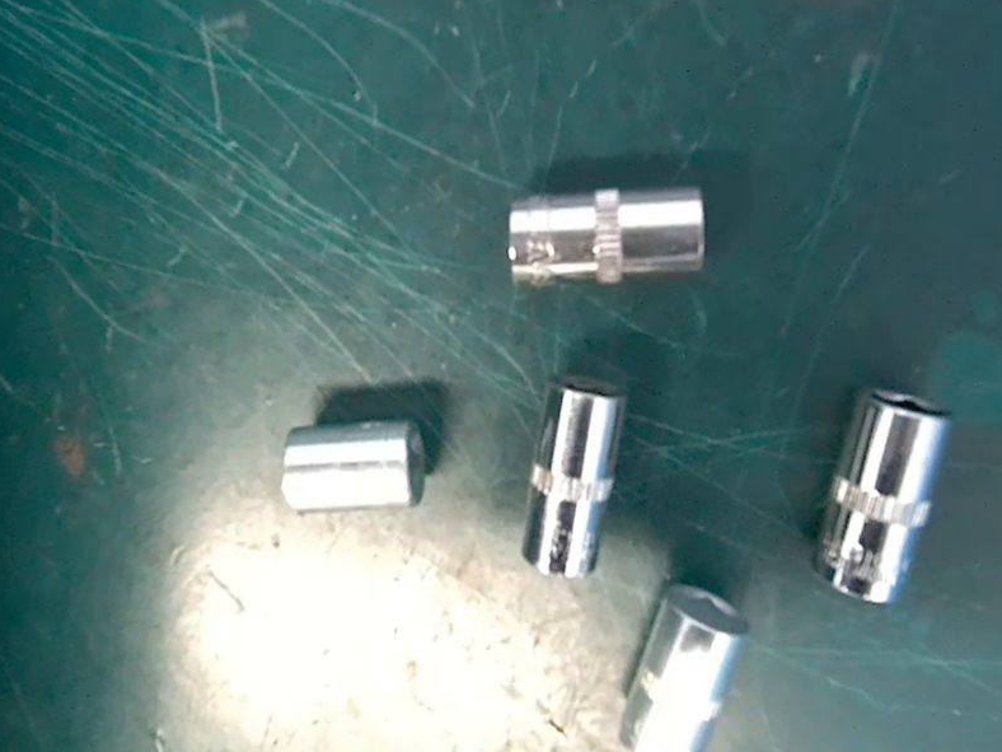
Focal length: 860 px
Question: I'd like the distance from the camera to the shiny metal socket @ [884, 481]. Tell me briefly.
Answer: About 11.7 cm from the camera.

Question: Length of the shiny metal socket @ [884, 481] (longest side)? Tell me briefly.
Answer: Roughly 2.7 cm at its longest.

